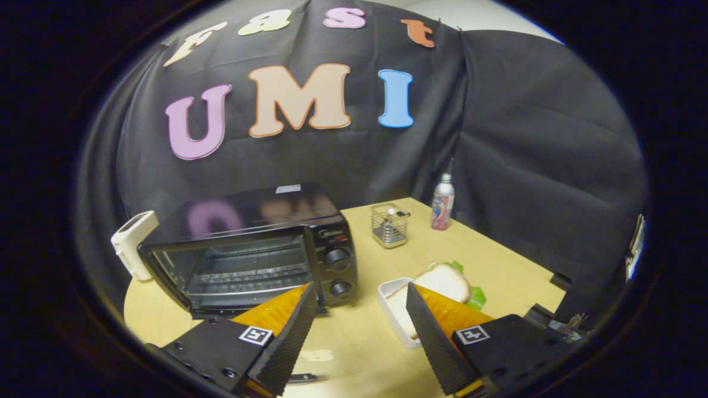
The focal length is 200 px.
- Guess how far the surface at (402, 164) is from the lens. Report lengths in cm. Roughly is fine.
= 82
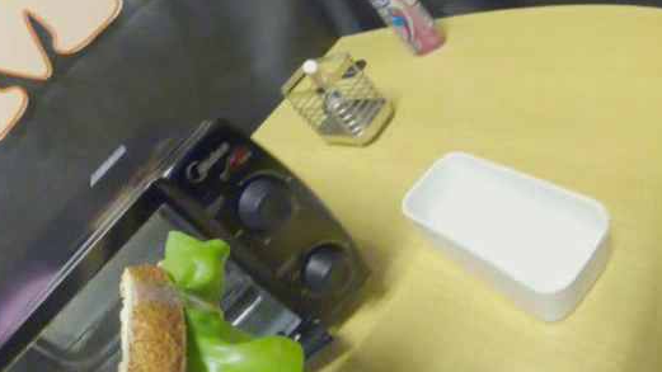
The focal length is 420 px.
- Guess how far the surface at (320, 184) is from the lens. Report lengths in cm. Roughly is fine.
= 50
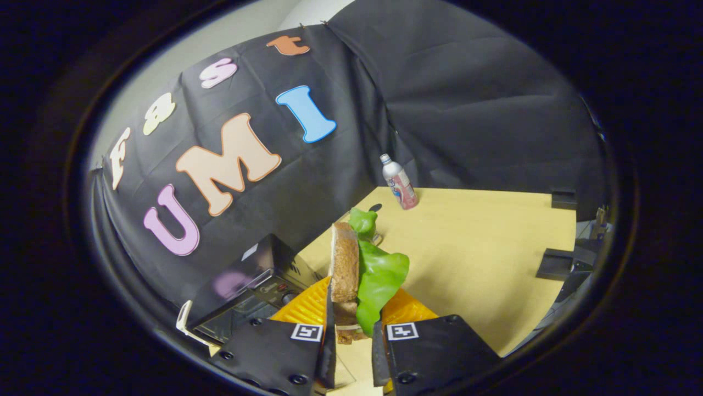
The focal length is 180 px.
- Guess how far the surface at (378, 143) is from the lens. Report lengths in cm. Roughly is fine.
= 84
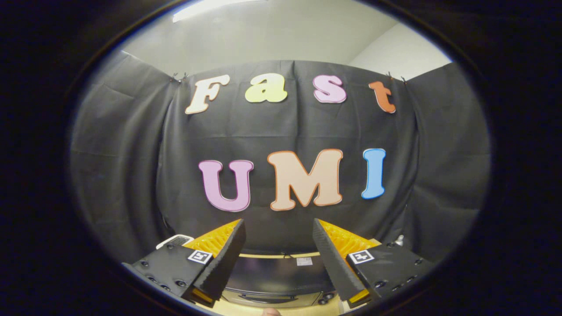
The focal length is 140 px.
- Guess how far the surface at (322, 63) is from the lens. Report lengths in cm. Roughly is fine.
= 67
